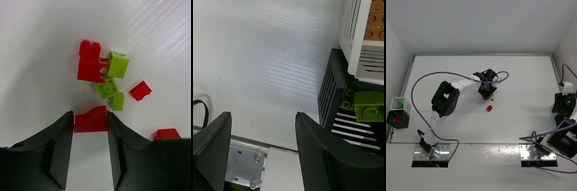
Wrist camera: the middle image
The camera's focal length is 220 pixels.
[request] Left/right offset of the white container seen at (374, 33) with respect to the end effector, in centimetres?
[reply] Roughly 12.1 cm right for the white container seen at (374, 33).
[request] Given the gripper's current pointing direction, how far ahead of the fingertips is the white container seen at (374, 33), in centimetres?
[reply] About 11.5 cm.
